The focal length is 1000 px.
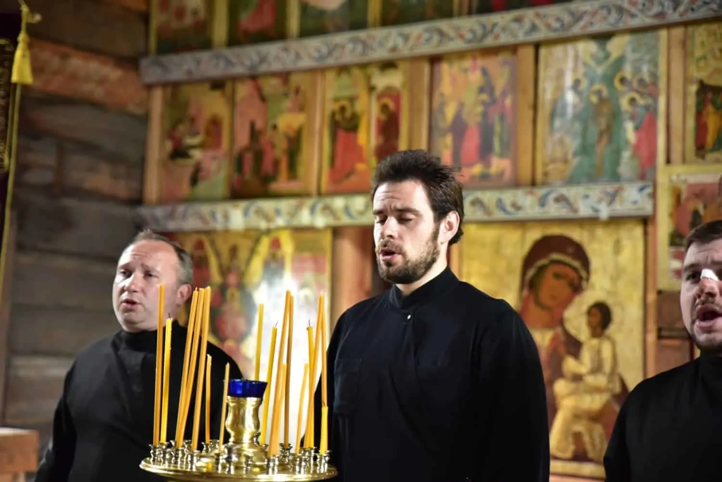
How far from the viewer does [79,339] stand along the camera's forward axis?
768 cm

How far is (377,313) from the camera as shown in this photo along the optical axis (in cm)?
328

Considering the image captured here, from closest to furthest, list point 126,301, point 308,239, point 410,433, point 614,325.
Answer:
point 410,433
point 126,301
point 614,325
point 308,239

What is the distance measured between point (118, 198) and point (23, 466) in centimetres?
413

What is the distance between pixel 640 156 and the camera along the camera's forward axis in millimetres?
6359

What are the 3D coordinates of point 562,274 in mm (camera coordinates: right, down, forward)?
(1316, 217, 6512)

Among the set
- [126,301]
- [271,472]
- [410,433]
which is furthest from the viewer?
[126,301]

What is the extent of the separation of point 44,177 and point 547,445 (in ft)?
18.4

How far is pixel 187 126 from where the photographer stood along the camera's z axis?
816cm

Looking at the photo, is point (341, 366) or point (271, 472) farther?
point (341, 366)

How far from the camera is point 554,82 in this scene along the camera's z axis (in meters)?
6.65

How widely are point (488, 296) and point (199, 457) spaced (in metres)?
1.21

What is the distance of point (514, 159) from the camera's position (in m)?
6.77

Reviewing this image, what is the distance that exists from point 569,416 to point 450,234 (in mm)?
3576

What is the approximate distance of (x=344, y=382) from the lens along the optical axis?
311 cm

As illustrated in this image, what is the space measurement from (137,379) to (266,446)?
1736 mm

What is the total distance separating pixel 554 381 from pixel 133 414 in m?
3.37

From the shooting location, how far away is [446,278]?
10.4 feet

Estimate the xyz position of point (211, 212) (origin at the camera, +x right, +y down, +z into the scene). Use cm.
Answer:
(-118, -23, 786)

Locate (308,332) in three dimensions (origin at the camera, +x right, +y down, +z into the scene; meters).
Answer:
(-0.12, 0.21, 2.34)

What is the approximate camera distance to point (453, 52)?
23.0 ft

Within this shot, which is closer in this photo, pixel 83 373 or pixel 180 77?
pixel 83 373
